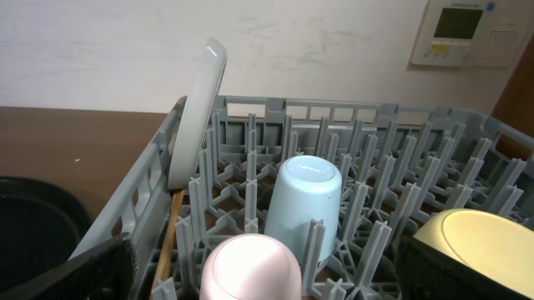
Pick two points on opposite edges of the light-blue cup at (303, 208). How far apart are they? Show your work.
Physical size ≈ 6.4 cm
Edges: (270, 204), (338, 214)
Size in pixels = sqrt((338 - 270)^2 + (214 - 204)^2) = 69 px
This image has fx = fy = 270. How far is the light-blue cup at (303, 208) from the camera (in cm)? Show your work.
Distance = focal length * physical size / size in pixels = 270 * 6.4 / 69 = 25.0 cm
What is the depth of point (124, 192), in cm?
22.5
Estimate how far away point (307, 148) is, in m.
0.47
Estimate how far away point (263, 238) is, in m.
0.17
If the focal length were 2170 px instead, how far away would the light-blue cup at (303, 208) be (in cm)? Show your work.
Distance = focal length * physical size / size in pixels = 2170 * 6.4 / 69 = 201.3 cm
